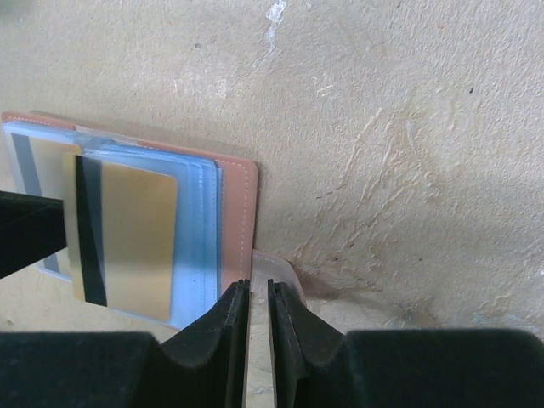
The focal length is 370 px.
(1) Which is further off, the spot at pixel (x=305, y=68) or the spot at pixel (x=167, y=149)?
Solution: The spot at pixel (x=167, y=149)
(2) For this image, determine the depth of the spot at pixel (x=485, y=172).
Solution: 0.119 m
(3) What distance separates the spot at pixel (x=339, y=278) from the camera?
Solution: 0.152 m
(4) Depth reading at the spot at pixel (x=199, y=170)?
Solution: 0.154 m
(5) Report the depth value at the spot at pixel (x=239, y=159).
Solution: 0.156 m
(6) What's the camera depth reading for the spot at pixel (x=331, y=279)?
Solution: 0.154 m
(7) How far is it from the spot at pixel (x=167, y=149) over to the spot at pixel (x=239, y=159)?
Solution: 0.038 m
